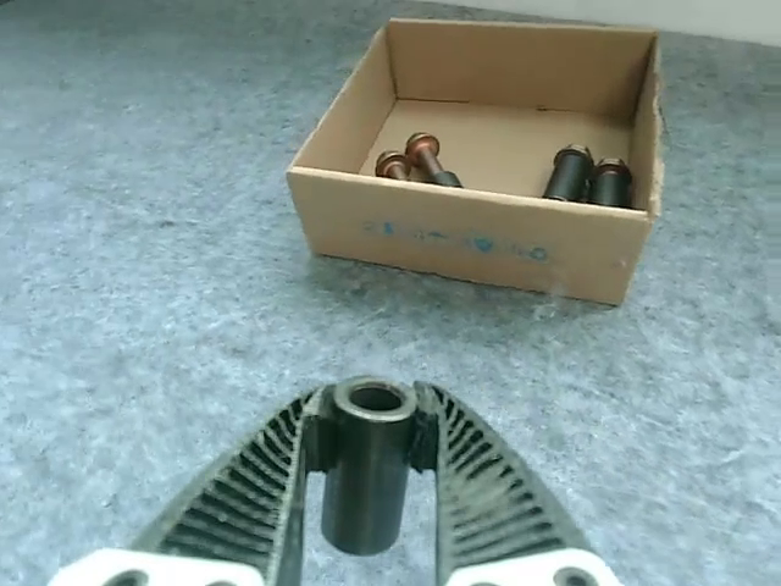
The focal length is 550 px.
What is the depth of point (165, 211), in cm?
32.4
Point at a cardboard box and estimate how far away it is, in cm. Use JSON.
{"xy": [505, 92], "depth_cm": 33.8}
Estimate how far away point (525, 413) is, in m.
0.217
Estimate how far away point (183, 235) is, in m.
0.309
